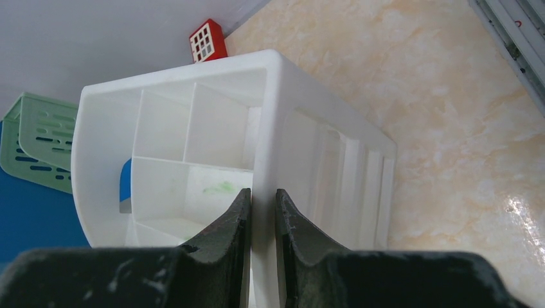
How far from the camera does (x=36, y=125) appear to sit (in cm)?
35.0

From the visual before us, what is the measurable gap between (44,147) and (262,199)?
362 millimetres

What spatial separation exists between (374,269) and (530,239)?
341 mm

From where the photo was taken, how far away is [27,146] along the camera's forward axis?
0.337 m

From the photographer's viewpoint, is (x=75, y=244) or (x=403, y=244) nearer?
(x=403, y=244)

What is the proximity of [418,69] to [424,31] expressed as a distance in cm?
5.0

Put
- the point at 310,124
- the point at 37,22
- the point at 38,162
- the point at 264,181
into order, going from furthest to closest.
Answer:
the point at 37,22 > the point at 38,162 > the point at 310,124 > the point at 264,181

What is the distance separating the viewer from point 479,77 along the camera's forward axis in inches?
12.11

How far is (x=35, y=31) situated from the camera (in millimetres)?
491

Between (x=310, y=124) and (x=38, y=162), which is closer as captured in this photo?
(x=310, y=124)

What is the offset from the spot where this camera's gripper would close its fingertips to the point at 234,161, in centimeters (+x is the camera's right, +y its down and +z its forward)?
(-2.7, -1.6, 7.8)

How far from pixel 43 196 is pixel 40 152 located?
0.093 m

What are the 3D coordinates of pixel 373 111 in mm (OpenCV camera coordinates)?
(135, -59, 370)

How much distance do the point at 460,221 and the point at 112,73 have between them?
705 mm

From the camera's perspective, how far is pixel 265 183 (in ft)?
0.416

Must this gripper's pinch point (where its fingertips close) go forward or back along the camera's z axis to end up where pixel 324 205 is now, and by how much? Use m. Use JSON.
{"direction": "forward", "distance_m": 0.030}

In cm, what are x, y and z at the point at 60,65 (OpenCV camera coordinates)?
(-44.2, -18.8, 57.1)

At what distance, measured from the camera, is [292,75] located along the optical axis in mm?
136

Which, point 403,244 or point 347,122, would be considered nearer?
point 347,122

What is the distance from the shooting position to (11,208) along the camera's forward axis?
373 mm

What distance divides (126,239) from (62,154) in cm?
16.9

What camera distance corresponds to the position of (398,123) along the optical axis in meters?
0.351

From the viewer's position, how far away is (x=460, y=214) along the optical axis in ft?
0.986

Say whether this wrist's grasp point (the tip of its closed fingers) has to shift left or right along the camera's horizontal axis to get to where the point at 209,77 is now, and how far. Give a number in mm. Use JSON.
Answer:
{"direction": "left", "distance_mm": 34}

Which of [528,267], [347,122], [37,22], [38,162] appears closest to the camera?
[347,122]

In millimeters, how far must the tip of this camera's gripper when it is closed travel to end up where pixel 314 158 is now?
37

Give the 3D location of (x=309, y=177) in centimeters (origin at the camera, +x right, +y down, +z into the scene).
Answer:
(2.1, 1.2, 16.0)
